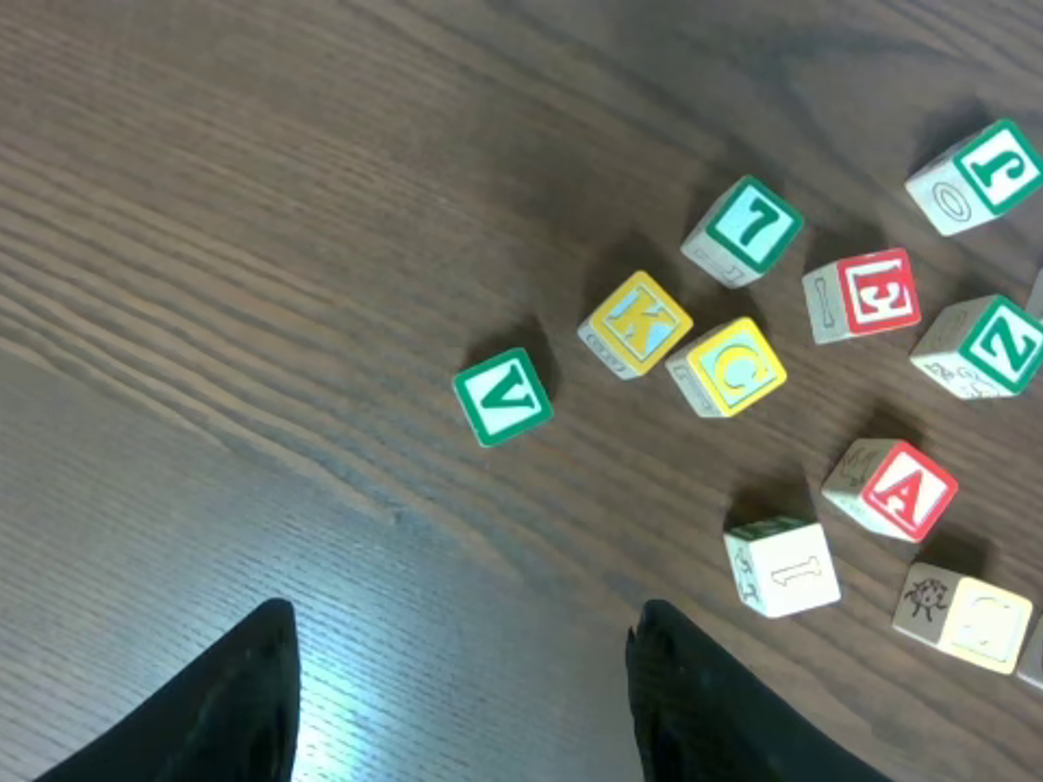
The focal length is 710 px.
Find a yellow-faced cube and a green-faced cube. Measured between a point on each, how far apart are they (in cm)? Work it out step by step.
Yellow-faced cube: pixel (635, 326), depth ~ 27.1 cm
Green-faced cube: pixel (983, 348), depth ~ 27.2 cm
Offset across the image ~ 13.7 cm
Depth offset = 27.2 - 27.1 = 0.1 cm
Straight-line distance = sqrt(offset across the image**2 + depth offset**2) = sqrt(13.7**2 + 0.1**2) = 13.7 cm
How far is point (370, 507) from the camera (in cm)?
29.7
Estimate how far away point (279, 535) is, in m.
0.296
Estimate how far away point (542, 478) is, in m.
0.298
